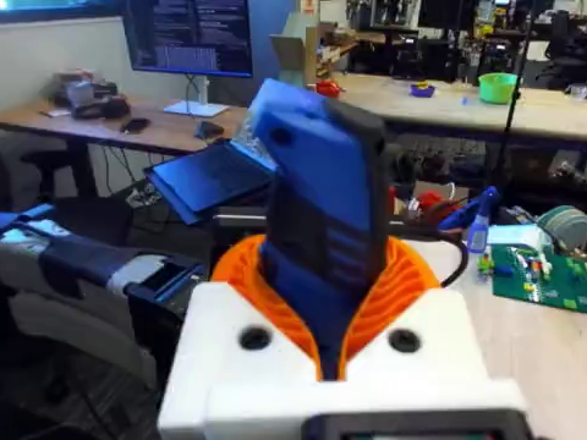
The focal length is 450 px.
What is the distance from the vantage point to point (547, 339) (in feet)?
2.015

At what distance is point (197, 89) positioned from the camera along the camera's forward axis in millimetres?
2048

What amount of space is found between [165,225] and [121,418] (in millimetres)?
1260

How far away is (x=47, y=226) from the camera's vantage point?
0.469 m

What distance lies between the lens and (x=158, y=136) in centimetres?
167.1

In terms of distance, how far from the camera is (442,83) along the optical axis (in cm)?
266.0

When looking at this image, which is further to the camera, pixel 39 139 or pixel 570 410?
pixel 39 139

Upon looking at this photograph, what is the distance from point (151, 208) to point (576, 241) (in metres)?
2.329

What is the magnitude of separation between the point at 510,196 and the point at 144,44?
5.802 feet

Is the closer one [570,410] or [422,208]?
[570,410]

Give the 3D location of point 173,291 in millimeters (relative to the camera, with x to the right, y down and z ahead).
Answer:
(-101, 60, 382)

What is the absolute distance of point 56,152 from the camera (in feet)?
6.191

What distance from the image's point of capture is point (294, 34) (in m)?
2.225

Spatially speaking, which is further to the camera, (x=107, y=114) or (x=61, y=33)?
(x=61, y=33)

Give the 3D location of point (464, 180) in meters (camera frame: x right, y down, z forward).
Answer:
(0.958, -0.224, 2.468)

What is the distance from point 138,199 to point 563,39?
532.9 centimetres

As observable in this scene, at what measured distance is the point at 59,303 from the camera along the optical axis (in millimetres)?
447
